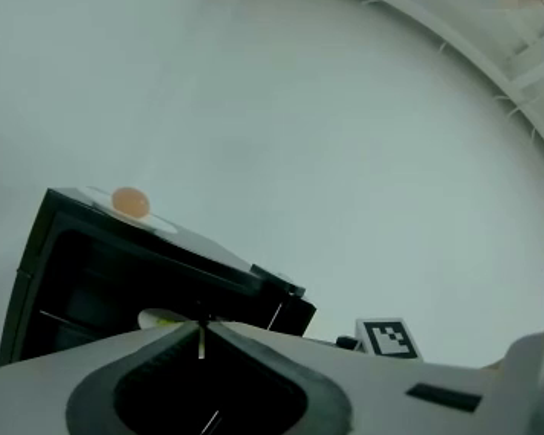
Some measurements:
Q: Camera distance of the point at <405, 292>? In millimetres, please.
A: The depth is 1178 millimetres.
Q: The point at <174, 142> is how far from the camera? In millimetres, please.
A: Looks like 930 millimetres.
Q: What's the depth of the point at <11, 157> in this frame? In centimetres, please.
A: Roughly 31.9 centimetres.
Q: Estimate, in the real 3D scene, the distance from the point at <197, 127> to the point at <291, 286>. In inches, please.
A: roughly 34.1 inches
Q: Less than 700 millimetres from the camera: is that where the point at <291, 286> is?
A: yes
